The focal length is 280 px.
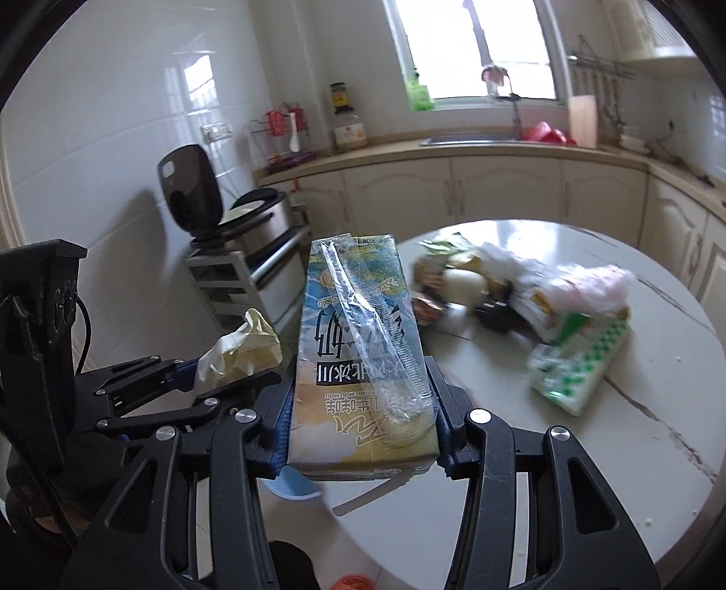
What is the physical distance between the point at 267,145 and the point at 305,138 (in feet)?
0.678

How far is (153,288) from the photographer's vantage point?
2.411 ft

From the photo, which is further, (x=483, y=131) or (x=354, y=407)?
(x=483, y=131)

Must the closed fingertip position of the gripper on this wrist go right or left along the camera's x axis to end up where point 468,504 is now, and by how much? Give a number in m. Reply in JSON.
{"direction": "right", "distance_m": 0.025}

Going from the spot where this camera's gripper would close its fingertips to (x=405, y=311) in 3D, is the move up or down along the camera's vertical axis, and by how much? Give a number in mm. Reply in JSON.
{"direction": "up", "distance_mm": 29}

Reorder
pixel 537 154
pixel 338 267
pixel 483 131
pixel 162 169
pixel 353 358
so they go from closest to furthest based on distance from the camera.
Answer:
pixel 353 358
pixel 338 267
pixel 162 169
pixel 537 154
pixel 483 131

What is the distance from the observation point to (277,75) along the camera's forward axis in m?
1.107

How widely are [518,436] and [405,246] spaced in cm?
40.4

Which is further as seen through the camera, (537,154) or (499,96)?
(499,96)

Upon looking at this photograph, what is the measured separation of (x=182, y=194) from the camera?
623 millimetres

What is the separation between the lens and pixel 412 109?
48.18 inches

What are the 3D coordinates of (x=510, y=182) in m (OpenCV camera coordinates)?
(0.526, -0.386, 0.825)

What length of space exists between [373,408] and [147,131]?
1.065 meters

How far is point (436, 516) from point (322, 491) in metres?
0.082

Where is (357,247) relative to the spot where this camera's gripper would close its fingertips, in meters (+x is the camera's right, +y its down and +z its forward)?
(-0.003, -0.060, 0.016)

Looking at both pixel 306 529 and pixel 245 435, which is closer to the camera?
pixel 245 435

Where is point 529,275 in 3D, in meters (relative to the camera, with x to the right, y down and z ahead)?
(0.197, -0.020, 0.282)

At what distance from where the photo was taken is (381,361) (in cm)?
9.7

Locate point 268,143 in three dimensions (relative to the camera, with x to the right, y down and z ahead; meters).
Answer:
(-0.427, -0.696, 1.131)

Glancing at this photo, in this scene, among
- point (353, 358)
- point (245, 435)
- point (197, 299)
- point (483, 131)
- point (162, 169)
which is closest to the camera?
point (245, 435)

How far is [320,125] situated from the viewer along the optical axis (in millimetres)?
1243

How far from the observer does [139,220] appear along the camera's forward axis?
66.5 cm

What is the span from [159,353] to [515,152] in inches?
54.34

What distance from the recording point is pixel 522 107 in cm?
101.3

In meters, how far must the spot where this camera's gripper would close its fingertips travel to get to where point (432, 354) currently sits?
0.145

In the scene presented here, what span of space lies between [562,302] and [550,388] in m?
0.088

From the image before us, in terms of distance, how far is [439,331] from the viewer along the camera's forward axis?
0.277 m
